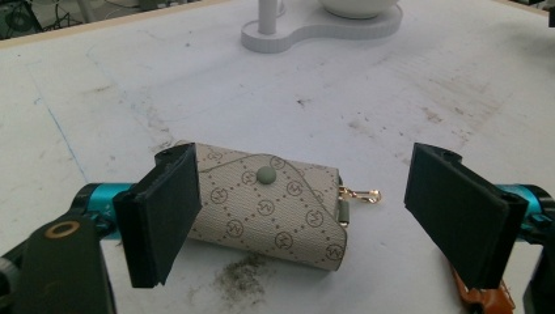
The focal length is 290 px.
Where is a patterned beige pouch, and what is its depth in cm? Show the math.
Location: (274, 212)
Opposite edges: (259, 253), (279, 158)
Span in pixels = sqrt((279 - 259)^2 + (253 - 158)^2) = 97 px
Actual span: about 5.0 cm
Depth = focal length * actual span / span in pixels = 290 * 5.0 / 97 = 14.9 cm
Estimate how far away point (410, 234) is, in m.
0.168
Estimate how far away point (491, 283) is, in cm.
7.2
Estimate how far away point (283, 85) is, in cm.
26.9
